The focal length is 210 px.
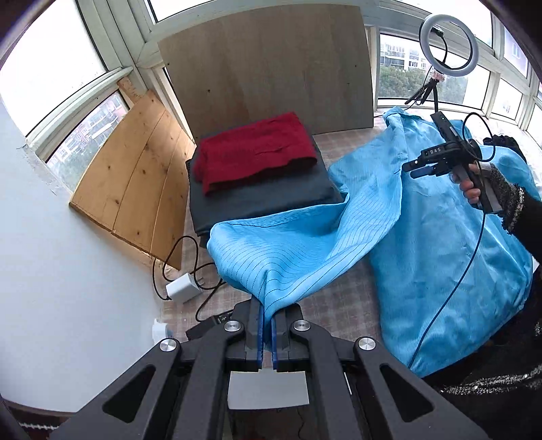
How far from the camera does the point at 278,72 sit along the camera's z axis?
422mm

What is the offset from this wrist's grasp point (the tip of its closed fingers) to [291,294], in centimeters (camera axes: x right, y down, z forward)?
(1.1, -0.3, -3.4)

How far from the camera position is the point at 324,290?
32.0 centimetres

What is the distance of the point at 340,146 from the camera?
1.713 ft

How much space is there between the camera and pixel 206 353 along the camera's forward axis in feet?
0.20

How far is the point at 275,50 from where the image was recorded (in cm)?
37.2

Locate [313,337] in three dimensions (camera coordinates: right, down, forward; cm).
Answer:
(1.7, 4.1, 7.0)

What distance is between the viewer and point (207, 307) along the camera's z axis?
0.34 meters

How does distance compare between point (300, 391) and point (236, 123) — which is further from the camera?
point (236, 123)

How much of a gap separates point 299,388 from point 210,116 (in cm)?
63.8

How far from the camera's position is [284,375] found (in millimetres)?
258

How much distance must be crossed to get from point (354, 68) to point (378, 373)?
0.64 meters

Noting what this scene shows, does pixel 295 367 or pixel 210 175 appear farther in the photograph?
pixel 210 175

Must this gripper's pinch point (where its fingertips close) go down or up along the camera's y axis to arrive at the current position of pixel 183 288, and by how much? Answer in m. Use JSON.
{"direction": "down", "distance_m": 0.066}

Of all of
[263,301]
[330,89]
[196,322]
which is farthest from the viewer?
[330,89]

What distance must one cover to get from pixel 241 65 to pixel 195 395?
57.4 cm

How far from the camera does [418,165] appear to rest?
340mm

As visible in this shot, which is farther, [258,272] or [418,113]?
[418,113]

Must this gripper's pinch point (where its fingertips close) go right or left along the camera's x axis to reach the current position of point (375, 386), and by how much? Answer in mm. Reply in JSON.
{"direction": "right", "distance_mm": 32}

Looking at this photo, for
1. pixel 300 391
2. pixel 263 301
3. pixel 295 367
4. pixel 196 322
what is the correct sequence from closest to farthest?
pixel 295 367 < pixel 263 301 < pixel 300 391 < pixel 196 322

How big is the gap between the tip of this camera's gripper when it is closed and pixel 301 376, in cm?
22.9

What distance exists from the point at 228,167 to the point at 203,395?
31.9 cm

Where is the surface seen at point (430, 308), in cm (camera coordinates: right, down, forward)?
(25.7, 12.8, 24.0)

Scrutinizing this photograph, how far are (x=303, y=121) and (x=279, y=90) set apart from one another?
0.387 ft

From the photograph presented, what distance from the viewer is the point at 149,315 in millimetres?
322

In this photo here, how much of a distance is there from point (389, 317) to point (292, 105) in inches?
21.38

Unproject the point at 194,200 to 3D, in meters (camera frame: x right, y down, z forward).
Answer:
(-0.125, -0.047, 0.333)
